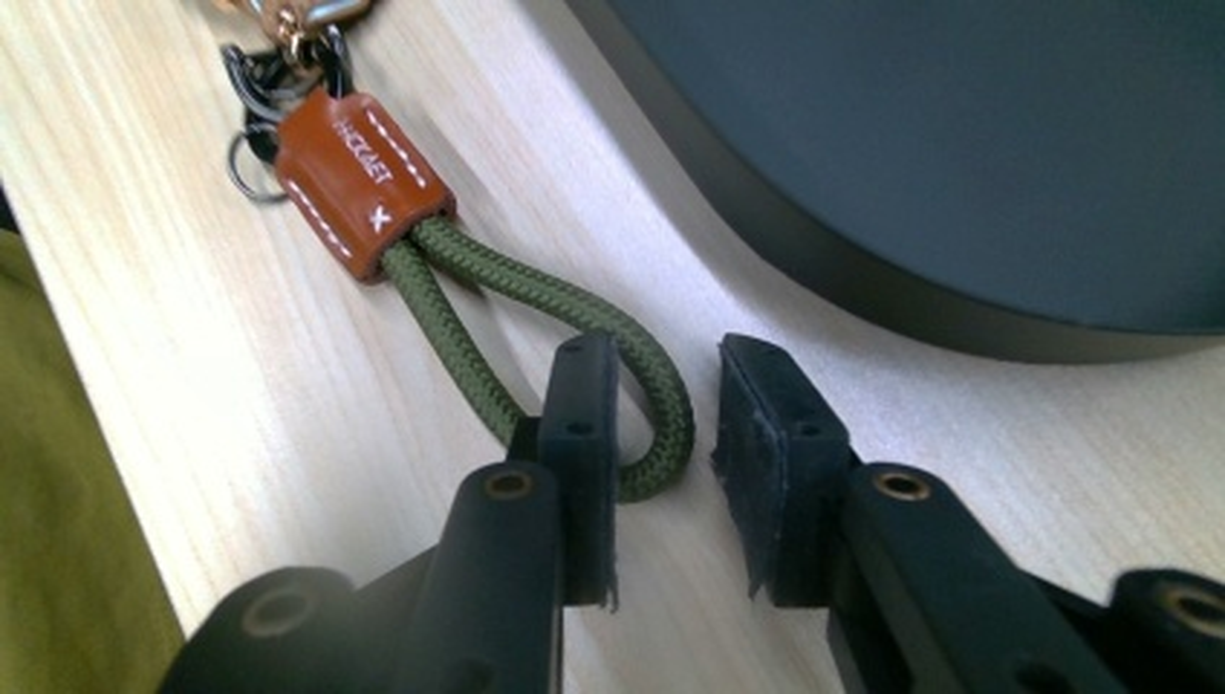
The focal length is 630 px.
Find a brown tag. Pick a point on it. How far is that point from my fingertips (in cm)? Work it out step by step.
Where the fingertips would meet: pixel (660, 394), depth ≈ 11.2 cm
Brown tag: pixel (362, 186), depth ≈ 11.9 cm
Ahead = object depth - fingertip depth = 11.9 - 11.2 = 0.7 cm
Right of the fingertips ≈ -5.6 cm
Down from the fingertips ≈ -3.9 cm
Distance = √(ahead² + right² + down²) = √(0.7² + (-5.6)² + (-3.9)²) = 6.9 cm
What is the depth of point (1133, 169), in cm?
11.0
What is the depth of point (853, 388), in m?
0.11
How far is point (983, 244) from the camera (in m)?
0.11
